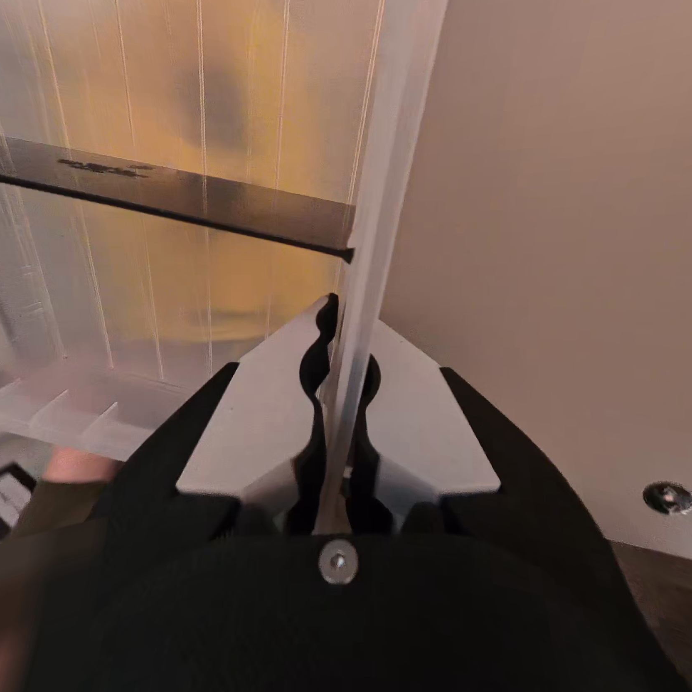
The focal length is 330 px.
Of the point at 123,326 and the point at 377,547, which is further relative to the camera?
the point at 123,326

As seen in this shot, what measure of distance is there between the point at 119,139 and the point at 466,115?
251 millimetres

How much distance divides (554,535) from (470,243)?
0.280 metres

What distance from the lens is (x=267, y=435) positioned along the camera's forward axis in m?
0.077

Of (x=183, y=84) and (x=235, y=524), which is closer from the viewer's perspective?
(x=235, y=524)

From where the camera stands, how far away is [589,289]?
275mm

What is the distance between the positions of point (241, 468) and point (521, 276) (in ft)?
0.972

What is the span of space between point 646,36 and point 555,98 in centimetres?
5.4

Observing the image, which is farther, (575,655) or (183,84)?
(183,84)

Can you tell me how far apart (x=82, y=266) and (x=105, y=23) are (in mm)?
106

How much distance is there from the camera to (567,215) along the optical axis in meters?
0.262

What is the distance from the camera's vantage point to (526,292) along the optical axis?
29.5 cm

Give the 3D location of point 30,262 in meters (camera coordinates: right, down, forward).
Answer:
(-0.159, -0.043, 0.165)

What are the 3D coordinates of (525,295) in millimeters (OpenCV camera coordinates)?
(159, -46, 297)

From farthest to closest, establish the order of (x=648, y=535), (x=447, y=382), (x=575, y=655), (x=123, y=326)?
(x=648, y=535)
(x=123, y=326)
(x=447, y=382)
(x=575, y=655)

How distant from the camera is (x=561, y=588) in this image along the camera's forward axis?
5.2 centimetres

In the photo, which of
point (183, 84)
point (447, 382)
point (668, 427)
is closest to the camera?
point (447, 382)

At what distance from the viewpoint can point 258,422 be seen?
8.0 centimetres

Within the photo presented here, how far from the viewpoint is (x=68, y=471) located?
21.83 inches

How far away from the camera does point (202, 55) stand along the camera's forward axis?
119 millimetres

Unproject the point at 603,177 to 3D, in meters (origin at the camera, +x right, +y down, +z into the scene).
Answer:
(0.192, -0.127, 0.245)

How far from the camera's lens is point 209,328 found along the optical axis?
0.616ft

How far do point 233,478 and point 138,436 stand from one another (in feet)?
0.528
